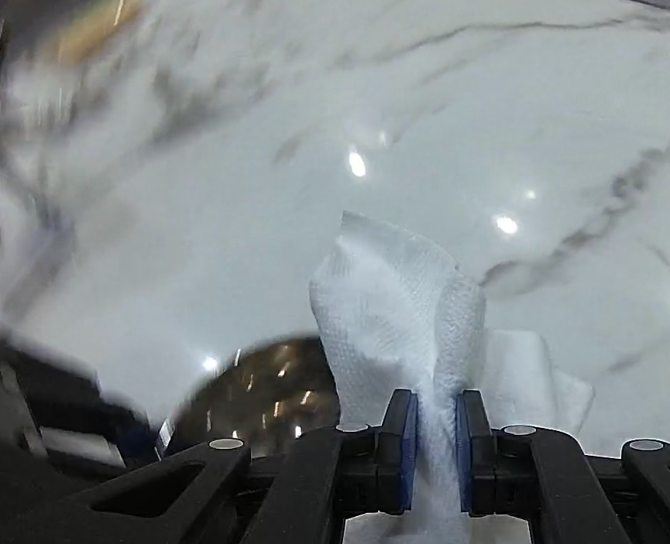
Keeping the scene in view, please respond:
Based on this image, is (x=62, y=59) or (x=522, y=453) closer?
(x=522, y=453)

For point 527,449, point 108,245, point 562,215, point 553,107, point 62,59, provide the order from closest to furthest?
point 527,449, point 562,215, point 553,107, point 108,245, point 62,59

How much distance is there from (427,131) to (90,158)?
31.6 centimetres

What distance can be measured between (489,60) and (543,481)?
39.1cm

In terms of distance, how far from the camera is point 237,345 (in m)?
0.326

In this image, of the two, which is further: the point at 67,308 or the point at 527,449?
the point at 67,308

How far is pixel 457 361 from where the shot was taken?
13.5 cm

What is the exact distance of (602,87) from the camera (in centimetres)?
35.7

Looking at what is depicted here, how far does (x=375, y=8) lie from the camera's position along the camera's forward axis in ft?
1.642

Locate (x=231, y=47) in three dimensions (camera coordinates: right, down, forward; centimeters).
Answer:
(-10.7, -21.6, 53.4)

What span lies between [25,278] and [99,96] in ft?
0.789

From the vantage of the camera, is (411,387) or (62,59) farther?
(62,59)

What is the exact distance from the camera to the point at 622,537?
0.058 meters

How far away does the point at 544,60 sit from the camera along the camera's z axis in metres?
0.391

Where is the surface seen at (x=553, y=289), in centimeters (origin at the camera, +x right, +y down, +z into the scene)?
(11.2, 0.9, 28.4)

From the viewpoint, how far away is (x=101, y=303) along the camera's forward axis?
38.3cm

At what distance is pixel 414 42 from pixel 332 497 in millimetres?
436

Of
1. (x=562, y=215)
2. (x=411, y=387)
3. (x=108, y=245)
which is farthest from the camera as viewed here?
(x=108, y=245)

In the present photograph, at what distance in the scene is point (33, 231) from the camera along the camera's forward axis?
1.492ft

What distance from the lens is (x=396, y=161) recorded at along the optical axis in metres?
0.372

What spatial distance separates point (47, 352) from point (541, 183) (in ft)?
1.143

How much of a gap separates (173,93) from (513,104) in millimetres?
317

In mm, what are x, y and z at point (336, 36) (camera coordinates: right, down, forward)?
(-4, -208, 488)
